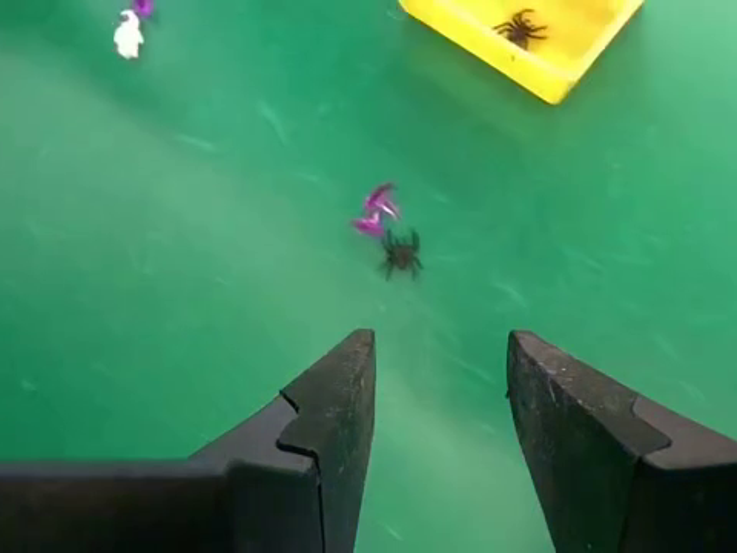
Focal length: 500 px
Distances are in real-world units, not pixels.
How much is the distance from the spot at column 614, row 201 to the spot at column 95, row 178? Roughly is fine.
About 36 centimetres
How far do you reckon the spot at column 703, row 304 is from the spot at column 232, row 42? Roughly is fine.
About 36 centimetres
Judge whether the spot at column 703, row 304 lies more than 13 centimetres away from the camera. (yes/no)
Yes
The spot at column 232, row 42 is how far from the camera? Roughly is fine.
About 37 centimetres
Report the depth value at the spot at column 80, row 135. Roughly is fine.
About 40 centimetres
